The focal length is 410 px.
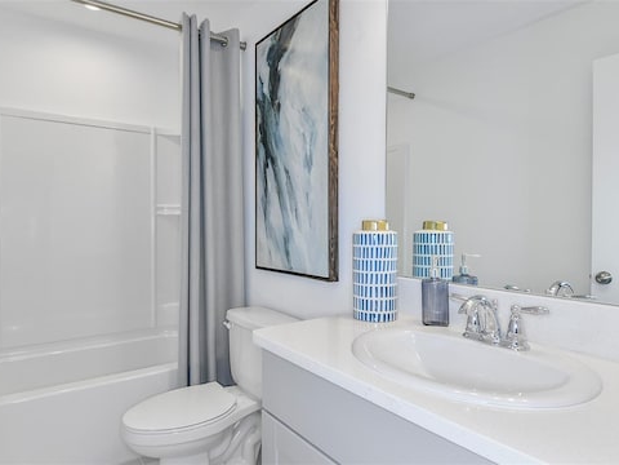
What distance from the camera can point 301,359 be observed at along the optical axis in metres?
0.97

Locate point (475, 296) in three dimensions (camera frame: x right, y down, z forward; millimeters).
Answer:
(433, 168, 1090)

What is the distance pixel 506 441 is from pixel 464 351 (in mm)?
474

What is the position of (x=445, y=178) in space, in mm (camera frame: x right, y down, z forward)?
(418, -165, 1278)

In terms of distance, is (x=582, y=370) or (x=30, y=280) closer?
(x=582, y=370)

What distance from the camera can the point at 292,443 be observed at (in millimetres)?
1048

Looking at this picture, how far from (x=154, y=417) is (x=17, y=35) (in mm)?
2283

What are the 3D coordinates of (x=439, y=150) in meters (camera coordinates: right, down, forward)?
(0.40, -0.26, 1.29)

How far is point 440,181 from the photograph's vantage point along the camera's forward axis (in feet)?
4.24

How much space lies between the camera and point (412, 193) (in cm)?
136

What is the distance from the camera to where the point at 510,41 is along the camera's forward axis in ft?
3.65

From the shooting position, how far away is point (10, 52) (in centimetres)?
226

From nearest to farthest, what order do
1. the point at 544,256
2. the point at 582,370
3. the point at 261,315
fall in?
the point at 582,370
the point at 544,256
the point at 261,315

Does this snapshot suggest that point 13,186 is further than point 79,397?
Yes

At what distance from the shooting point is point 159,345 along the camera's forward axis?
2739 millimetres

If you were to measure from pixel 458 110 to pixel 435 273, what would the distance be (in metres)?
0.49

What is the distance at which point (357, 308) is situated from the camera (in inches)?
51.3

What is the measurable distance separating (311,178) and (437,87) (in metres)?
0.58

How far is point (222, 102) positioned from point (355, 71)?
0.81 meters

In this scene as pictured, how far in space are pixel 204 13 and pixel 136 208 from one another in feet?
4.29

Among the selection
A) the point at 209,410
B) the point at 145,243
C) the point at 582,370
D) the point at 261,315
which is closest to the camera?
the point at 582,370

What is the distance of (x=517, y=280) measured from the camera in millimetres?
1102

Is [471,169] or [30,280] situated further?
[30,280]
